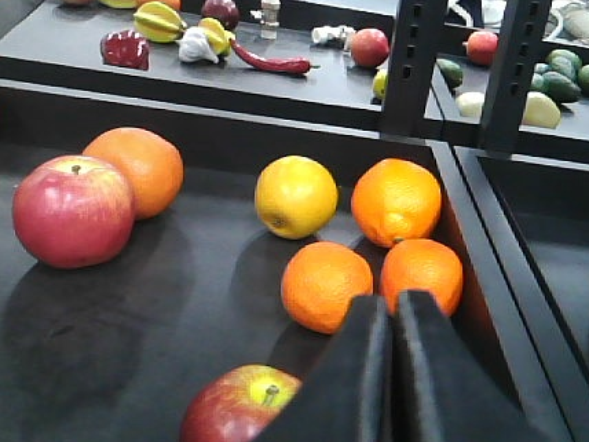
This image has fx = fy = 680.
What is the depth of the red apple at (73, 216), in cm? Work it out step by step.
Actual span ≈ 9.5 cm
Edge pixels: (73, 156), (73, 267)
Span in the image = 267 - 156 = 111 px
Distance from the camera = focal length * actual span / span in the image = 680 * 9.5 / 111 = 58.2 cm
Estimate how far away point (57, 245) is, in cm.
55.2
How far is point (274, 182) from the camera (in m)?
0.67
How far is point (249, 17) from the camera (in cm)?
154.2
